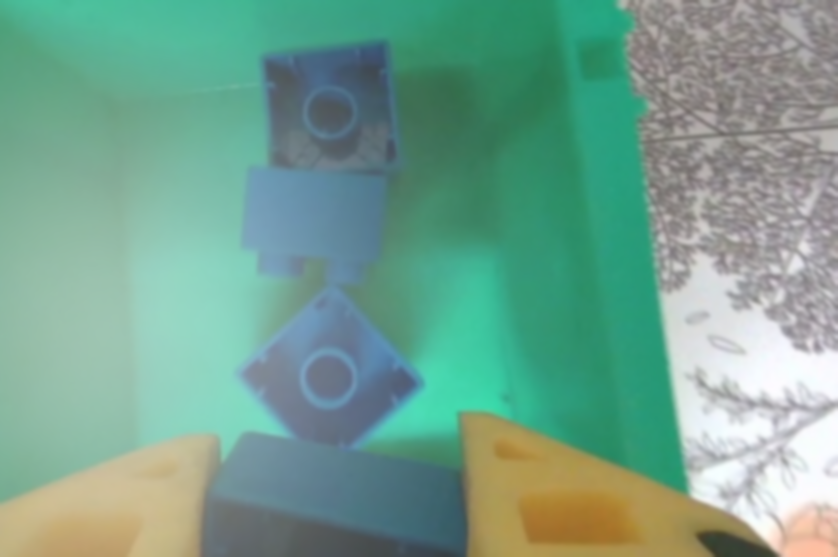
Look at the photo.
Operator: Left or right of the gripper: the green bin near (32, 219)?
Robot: left
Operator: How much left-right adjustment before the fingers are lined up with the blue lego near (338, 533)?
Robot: right 1 mm
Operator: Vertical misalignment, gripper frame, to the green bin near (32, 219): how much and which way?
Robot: up 10 mm
